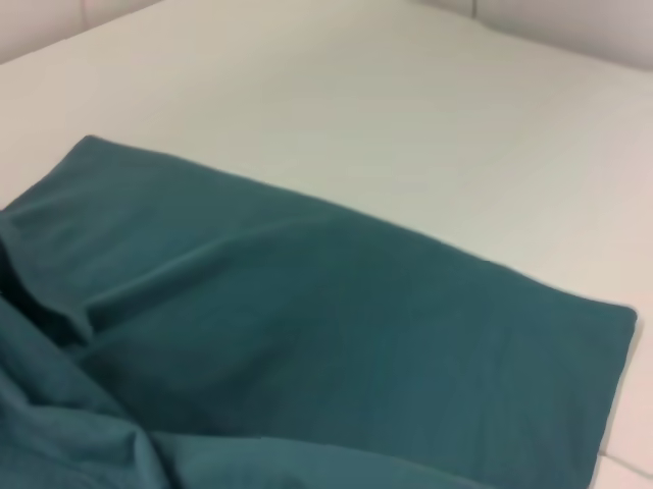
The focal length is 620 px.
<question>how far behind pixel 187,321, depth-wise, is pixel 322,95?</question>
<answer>about 27.3 cm</answer>
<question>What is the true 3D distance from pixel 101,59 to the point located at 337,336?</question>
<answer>about 55.5 cm</answer>
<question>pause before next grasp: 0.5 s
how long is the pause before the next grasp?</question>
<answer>the pause is 0.5 s.</answer>
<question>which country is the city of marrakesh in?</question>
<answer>morocco</answer>
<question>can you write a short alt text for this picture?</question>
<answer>a dark teal piece of fabric lies partly folded on a pale surface.</answer>
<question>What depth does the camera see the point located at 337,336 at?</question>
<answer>about 44.7 cm</answer>
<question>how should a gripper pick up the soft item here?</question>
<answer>pinch an edge and lift gently</answer>
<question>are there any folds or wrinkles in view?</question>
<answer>yes, there are some on the left and along the bottom.</answer>
